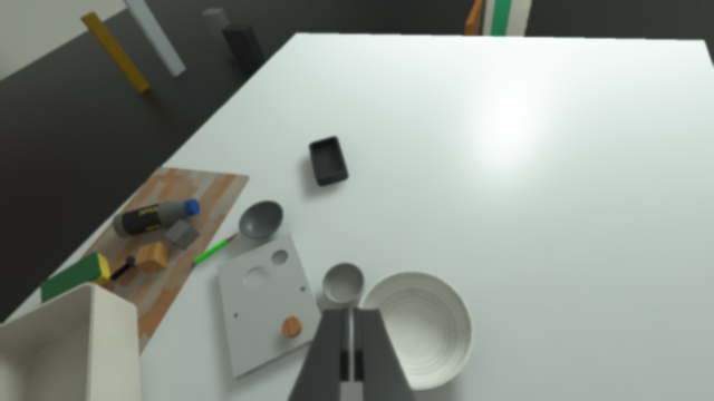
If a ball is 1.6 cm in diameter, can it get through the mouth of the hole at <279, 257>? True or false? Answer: true
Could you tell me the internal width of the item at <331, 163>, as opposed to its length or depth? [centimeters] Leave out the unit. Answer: 4.9
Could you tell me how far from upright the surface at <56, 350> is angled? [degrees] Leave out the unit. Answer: 90
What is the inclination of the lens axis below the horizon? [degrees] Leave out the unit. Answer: 50
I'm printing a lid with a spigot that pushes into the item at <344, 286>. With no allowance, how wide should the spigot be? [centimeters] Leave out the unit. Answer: 5.6
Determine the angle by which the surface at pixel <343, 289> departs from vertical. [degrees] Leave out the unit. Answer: 90
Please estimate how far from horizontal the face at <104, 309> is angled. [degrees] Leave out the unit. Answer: 90
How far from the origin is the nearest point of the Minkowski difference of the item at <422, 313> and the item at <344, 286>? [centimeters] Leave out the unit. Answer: 1.8
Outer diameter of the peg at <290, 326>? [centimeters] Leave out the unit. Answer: 2.5
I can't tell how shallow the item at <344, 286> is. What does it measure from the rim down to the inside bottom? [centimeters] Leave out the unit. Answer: 1.4
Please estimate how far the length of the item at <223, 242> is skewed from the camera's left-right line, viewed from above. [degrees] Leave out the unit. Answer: 38
